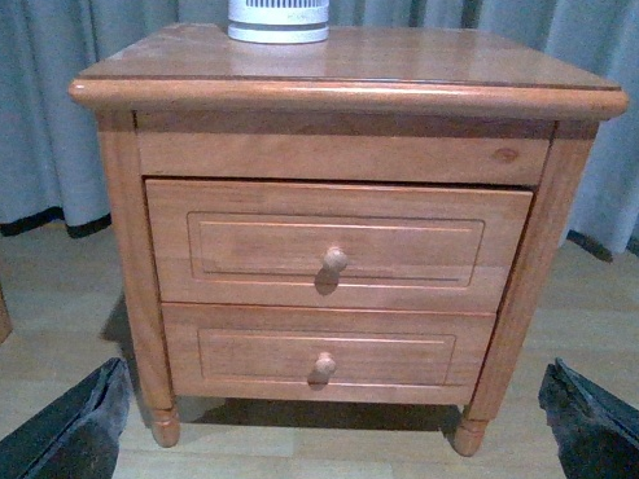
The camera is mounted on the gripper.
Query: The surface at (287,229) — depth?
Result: ~0.504 meters
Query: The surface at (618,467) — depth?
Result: ~0.082 meters
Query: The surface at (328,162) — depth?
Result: ~0.469 meters
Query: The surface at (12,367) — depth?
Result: ~0.769 meters
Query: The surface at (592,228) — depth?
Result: ~1.209 meters
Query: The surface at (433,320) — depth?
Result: ~0.562 meters
